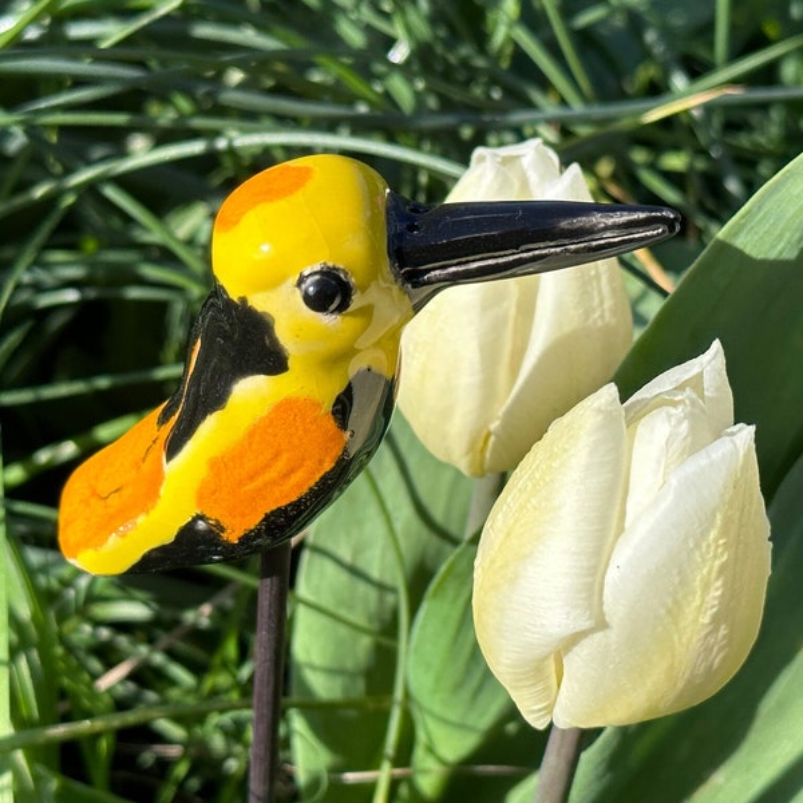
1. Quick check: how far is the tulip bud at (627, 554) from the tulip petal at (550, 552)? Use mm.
12 millimeters
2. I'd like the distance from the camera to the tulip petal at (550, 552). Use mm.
282 millimeters
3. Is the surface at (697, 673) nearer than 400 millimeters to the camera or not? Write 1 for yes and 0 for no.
1
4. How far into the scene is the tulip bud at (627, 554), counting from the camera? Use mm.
278 millimeters
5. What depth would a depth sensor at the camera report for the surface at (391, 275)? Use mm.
286 millimeters
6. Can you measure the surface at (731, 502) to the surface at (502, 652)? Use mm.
47 millimeters
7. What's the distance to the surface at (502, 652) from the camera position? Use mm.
293 millimeters
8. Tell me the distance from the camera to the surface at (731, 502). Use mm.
272 millimeters
